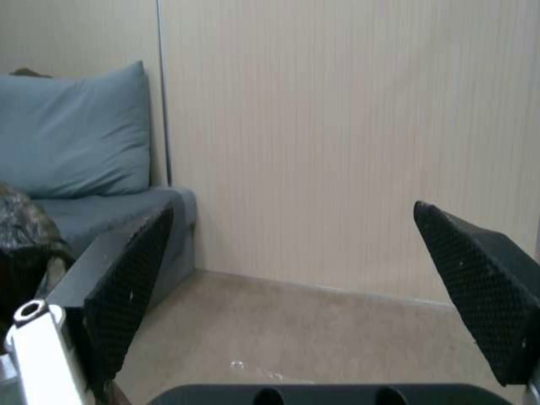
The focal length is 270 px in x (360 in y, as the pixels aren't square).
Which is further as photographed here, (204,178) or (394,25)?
(204,178)

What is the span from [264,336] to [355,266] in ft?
1.32

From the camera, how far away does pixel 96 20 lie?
1206 mm

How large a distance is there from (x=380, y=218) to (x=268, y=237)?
0.43 metres

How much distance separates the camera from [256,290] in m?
1.08

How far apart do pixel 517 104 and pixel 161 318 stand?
1203 mm

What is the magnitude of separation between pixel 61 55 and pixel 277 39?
1085 millimetres

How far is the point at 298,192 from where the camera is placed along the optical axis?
104.6cm

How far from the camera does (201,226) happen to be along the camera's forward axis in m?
1.22

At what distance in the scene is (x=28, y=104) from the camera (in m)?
1.07

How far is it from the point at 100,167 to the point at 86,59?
50.0 cm

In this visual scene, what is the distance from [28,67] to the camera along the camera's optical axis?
1.39 metres

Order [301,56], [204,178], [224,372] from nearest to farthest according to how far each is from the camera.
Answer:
[224,372], [301,56], [204,178]

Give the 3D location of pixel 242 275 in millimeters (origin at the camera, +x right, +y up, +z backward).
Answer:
(-124, -235, -1191)

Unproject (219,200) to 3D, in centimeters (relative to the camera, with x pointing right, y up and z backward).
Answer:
(-21.7, 0.8, -116.6)

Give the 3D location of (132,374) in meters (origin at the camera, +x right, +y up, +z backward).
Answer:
(-0.361, -0.335, -0.713)

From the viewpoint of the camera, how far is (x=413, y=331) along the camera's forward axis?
84.3cm

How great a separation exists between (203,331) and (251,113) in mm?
605

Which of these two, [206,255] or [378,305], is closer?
[378,305]

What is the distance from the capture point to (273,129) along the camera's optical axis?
1.03 metres

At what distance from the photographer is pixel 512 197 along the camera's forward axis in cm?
83.1

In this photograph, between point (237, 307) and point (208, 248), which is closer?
point (237, 307)

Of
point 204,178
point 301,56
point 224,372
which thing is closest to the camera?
point 224,372
